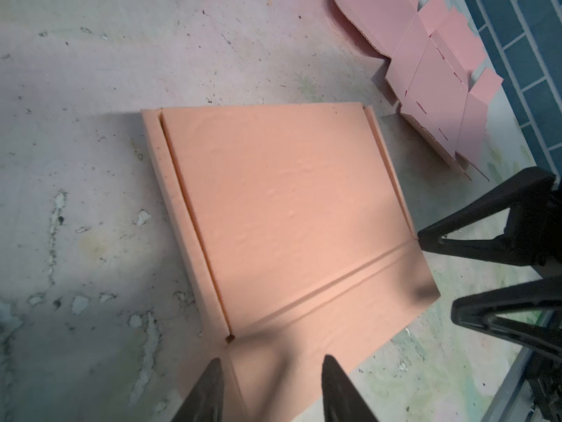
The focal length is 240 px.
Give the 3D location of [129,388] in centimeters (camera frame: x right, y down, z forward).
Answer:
(-7.4, 8.0, 10.5)

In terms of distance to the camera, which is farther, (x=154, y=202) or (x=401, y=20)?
(x=401, y=20)

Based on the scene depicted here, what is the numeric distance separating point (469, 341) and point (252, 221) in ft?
0.90

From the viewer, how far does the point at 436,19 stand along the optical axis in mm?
391

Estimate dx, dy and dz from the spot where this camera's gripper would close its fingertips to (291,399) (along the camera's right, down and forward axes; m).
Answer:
(0.010, 0.020, 0.009)

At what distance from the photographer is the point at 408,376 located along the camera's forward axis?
7.55 inches

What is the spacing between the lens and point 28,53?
0.13 metres

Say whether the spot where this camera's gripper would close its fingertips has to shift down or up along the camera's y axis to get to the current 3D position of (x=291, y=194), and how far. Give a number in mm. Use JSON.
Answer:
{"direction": "up", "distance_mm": 66}

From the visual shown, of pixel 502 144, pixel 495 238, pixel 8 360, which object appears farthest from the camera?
pixel 502 144

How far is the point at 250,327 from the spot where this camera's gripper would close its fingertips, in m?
0.02

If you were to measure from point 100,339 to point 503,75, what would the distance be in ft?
2.64

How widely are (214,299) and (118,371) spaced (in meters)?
0.06

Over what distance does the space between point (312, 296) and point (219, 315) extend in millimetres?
48

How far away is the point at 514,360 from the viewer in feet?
0.90

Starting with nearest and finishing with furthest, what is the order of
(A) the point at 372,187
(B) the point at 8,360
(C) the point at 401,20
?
(B) the point at 8,360 → (A) the point at 372,187 → (C) the point at 401,20

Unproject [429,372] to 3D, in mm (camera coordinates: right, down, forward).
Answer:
(131, 134, 205)

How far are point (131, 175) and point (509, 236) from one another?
25.6 cm

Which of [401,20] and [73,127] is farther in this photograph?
[401,20]

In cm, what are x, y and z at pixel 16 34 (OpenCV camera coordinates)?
(-14.1, -8.8, 12.8)

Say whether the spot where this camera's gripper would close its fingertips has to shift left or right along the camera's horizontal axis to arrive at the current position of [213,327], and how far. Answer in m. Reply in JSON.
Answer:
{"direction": "left", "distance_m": 0.023}

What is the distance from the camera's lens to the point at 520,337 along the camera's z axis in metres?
0.12

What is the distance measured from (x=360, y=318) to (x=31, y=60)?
0.22 metres

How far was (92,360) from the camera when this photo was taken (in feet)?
0.34

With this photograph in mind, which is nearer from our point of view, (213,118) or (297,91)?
(213,118)

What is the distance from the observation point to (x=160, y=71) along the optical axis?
0.16m

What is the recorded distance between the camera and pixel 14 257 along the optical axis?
10.1cm

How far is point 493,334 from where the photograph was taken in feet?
0.41
